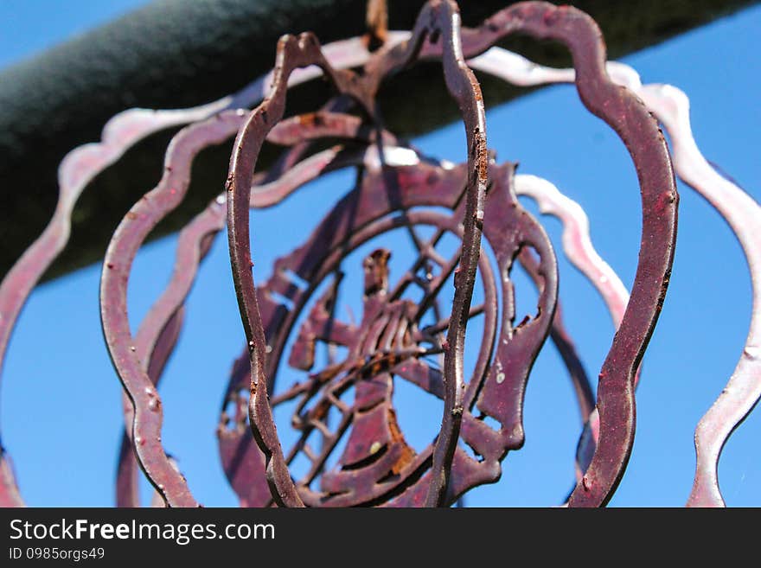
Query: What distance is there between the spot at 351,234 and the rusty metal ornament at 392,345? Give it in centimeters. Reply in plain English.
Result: I get 5.7 centimeters.
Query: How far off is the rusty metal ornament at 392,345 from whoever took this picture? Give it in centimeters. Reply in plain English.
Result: Around 64.4 centimeters.
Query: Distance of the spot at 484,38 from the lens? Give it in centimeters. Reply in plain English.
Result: Approximately 65.3 centimeters.
